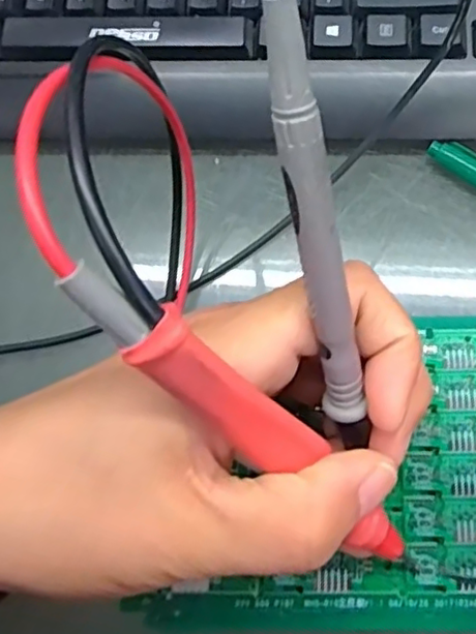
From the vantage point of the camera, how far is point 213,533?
0.159m

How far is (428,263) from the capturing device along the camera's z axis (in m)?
0.260

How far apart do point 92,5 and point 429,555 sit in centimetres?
26.2

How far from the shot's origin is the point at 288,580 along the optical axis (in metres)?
0.216

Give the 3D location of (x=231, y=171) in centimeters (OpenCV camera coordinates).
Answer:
(-0.3, -6.9, 28.9)

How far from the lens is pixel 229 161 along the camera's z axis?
0.289 metres

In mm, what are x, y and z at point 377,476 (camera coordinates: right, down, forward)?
(36, 38, 166)

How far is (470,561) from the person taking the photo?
20.5 centimetres

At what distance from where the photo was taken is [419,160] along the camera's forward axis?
0.892 feet

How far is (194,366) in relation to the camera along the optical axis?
5.45 inches

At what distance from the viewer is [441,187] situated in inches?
10.54

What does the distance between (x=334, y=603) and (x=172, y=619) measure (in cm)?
5.0

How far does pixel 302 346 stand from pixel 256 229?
4.96 inches

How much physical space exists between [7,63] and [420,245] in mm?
208

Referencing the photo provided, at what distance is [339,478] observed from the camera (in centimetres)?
16.1

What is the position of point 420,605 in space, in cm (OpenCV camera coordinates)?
(5.7, 8.4, 20.7)

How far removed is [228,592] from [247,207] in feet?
0.482
